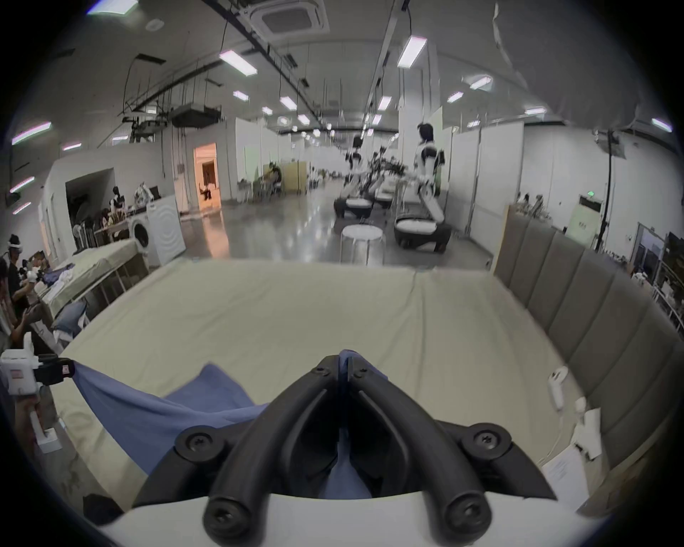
- Along the viewing direction, how far away is the spot at [445, 355]? Answer in a sentence.
- The camera sees the spot at [445, 355] at a depth of 48 cm.
- what is distance of the spot at [285, 184] to the camera
Answer in a sentence.
- The spot at [285, 184] lies at roughly 700 cm from the camera.
- Estimate, in the real 3D scene, the distance from the spot at [471, 374] to the spot at [489, 194]. Answer in a sentence.
- The distance from the spot at [471, 374] to the spot at [489, 194] is 285 cm.
- How distant is the spot at [418, 278] from the spot at [445, 355]? Answer in a sentence.
- The direct distance between the spot at [445, 355] and the spot at [418, 278] works out to 45 cm.
- Which is more close to camera, the spot at [254, 254] or the spot at [471, 374]? Answer in a sentence.
- Comparing the spot at [254, 254] and the spot at [471, 374], the smaller distance from the camera belongs to the spot at [471, 374].
